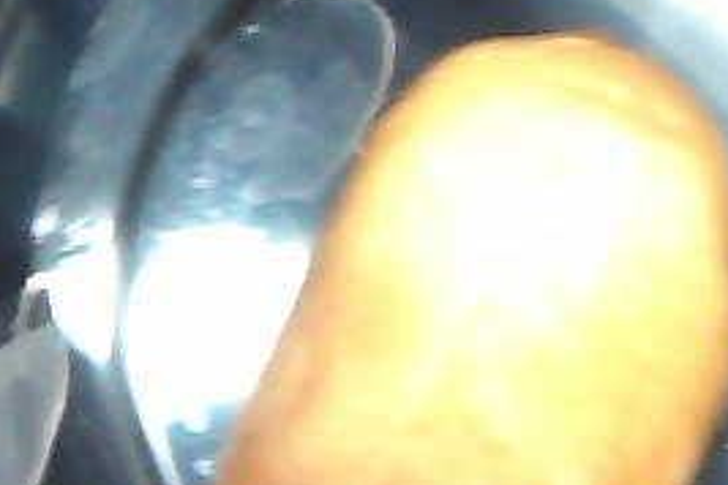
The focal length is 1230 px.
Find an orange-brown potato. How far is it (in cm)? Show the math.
Position in the image: (478, 361)
Endpoints: (281, 340), (694, 479)
Apparent span = sqrt((694 - 281)^2 + (479 - 340)^2) = 436 px
Actual span: about 4.9 cm
Distance from the camera = focal length * actual span / apparent span = 1230 * 4.9 / 436 = 13.8 cm
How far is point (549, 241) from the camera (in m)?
0.129
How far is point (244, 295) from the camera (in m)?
0.204
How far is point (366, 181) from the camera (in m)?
0.139
